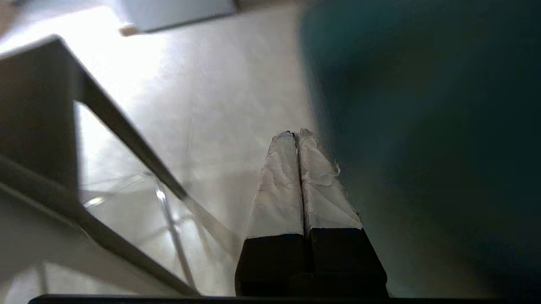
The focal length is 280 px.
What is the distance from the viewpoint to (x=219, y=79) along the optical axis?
133.4 centimetres

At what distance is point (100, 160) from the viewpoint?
1098mm

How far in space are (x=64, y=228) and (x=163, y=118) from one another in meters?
1.02

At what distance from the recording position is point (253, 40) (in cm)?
150.5

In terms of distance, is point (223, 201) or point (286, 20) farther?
point (286, 20)

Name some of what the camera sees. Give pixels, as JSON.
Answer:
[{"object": "teal stool", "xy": [423, 126]}]

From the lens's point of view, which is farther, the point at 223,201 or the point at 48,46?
the point at 223,201

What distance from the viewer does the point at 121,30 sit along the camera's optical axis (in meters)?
1.79

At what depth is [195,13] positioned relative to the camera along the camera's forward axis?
1.71 m

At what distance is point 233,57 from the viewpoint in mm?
1433

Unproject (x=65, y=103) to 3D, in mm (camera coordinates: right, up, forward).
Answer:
(-292, 69, 392)

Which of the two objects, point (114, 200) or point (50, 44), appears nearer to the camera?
point (50, 44)

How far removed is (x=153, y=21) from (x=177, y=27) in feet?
0.56

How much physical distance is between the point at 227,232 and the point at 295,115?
53.4 centimetres

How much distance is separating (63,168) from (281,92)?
0.99 meters

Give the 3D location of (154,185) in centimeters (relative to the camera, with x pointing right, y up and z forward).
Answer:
(-41.4, -11.9, 98.1)

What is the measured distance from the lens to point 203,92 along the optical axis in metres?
1.29

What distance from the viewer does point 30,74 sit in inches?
16.60
